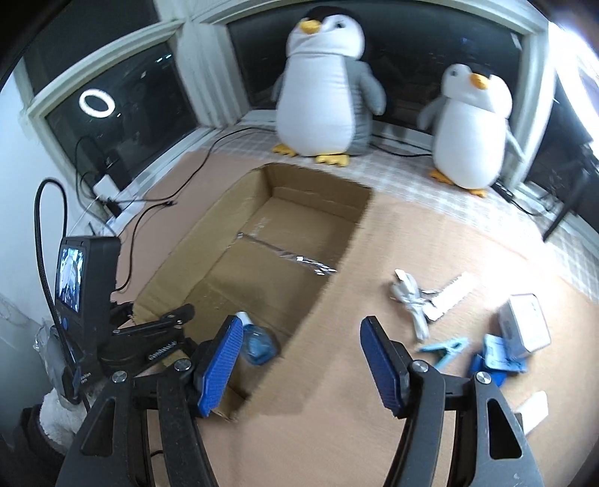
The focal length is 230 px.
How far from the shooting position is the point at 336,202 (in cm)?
28.7

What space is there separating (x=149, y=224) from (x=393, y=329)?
444 millimetres

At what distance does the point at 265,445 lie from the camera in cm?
16.9

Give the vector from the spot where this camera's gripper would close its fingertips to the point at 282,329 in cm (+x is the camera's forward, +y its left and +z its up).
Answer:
(10.1, 1.9, -3.5)

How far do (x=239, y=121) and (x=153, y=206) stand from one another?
359mm

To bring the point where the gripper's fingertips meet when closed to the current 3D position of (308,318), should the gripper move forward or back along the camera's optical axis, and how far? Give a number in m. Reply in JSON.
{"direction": "forward", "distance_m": 0.041}

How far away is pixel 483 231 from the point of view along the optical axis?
257mm

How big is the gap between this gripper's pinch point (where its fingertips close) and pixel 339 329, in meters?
0.109

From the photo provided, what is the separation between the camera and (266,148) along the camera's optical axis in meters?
0.452

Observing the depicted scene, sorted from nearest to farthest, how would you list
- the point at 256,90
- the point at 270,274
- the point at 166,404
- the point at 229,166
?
the point at 166,404
the point at 270,274
the point at 229,166
the point at 256,90

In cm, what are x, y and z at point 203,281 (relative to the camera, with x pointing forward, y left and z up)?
(27.8, 12.4, -2.7)

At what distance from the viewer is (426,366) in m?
0.070

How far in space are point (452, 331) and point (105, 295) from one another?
31.3 cm

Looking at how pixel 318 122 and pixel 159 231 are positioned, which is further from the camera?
pixel 159 231

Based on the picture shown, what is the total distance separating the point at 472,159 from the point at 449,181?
0.068 m

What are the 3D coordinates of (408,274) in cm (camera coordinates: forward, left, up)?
(22.4, -11.3, -1.5)

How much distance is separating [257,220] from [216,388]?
0.870 feet

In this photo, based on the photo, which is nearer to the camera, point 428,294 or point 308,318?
point 308,318

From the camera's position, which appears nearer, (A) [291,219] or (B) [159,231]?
(A) [291,219]

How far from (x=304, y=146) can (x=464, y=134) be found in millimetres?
268

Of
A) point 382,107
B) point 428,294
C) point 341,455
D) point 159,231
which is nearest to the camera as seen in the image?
point 341,455

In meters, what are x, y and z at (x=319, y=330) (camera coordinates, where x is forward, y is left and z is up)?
(0.229, -0.020, -0.071)

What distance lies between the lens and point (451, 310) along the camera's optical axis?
212mm

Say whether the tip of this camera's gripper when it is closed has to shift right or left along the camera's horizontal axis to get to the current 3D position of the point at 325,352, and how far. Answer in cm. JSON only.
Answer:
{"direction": "right", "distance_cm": 2.3}

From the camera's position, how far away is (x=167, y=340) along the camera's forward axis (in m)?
0.162

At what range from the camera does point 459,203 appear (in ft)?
0.960

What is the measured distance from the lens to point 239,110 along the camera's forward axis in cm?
54.0
